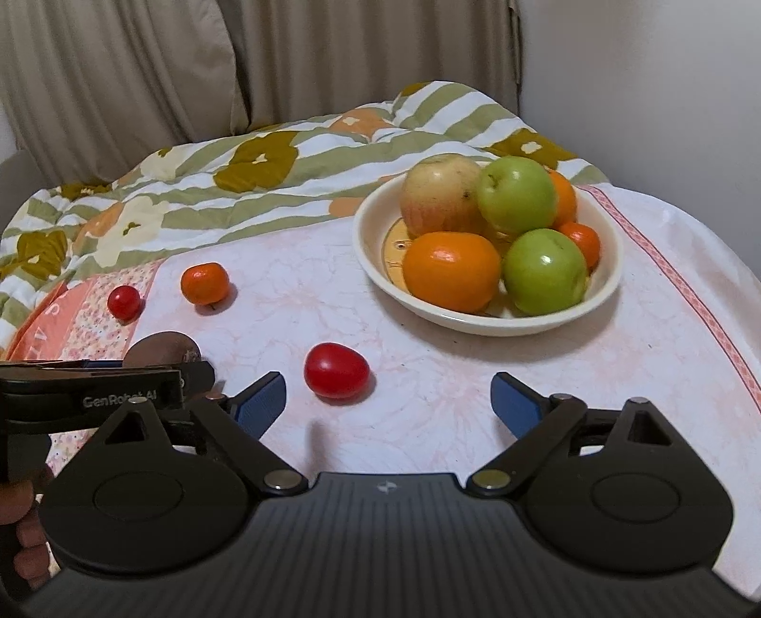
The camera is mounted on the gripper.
(1) Find the depth of the small red tomato @ x=336, y=372. I need it in inches.
Solution: 7.1
(2) How wide does the hand have to open to take the small red tomato @ x=336, y=372 (inches)?
Solution: 1.4
(3) For the cream bowl @ x=379, y=213 and the green apple @ x=542, y=266, which is farther from the camera?
Solution: cream bowl
